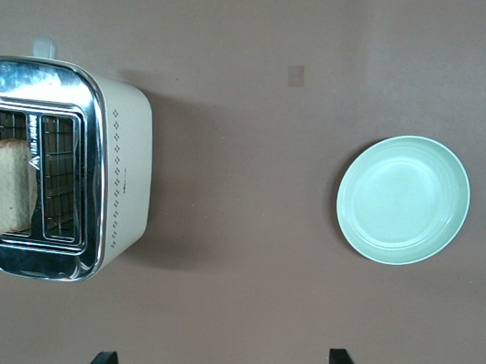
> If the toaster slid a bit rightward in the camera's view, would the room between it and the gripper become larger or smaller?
smaller
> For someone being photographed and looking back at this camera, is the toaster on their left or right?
right
